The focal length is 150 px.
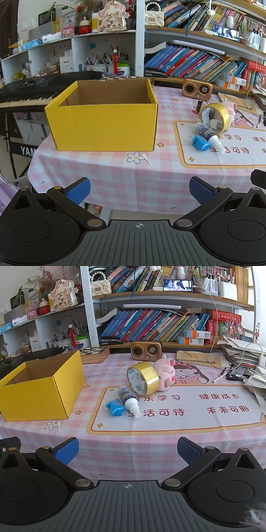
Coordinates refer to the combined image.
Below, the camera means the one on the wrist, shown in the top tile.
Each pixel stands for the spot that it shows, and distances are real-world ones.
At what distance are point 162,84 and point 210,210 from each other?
80.3 centimetres

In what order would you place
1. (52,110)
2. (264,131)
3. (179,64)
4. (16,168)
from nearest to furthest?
(52,110) < (264,131) < (179,64) < (16,168)

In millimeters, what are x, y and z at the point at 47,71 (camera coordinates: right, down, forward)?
(-622, -449, 919)

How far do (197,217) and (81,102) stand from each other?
0.497 meters

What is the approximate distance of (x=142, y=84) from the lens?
455mm

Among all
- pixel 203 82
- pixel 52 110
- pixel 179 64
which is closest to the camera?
pixel 52 110

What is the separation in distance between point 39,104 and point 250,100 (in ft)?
3.568

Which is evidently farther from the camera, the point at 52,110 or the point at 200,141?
the point at 200,141

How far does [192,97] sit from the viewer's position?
63.2 centimetres

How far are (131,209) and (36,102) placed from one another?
0.612m

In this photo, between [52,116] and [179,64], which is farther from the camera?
[179,64]

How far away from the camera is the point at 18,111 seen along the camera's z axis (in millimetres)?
623

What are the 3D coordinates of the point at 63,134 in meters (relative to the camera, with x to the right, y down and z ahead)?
(-0.154, 0.002, 0.316)

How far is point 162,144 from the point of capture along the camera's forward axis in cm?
36.6

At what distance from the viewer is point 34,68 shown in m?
0.892

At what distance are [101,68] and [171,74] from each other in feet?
1.425

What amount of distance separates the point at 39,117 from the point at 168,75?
1.012 meters

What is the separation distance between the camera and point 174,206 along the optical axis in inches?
14.11

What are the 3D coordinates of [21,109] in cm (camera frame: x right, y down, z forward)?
(-55.8, -12.5, 61.2)

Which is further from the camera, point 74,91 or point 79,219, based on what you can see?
point 74,91

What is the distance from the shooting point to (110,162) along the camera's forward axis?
316 mm

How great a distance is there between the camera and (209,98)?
23.95 inches

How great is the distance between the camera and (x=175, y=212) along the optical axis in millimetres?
379
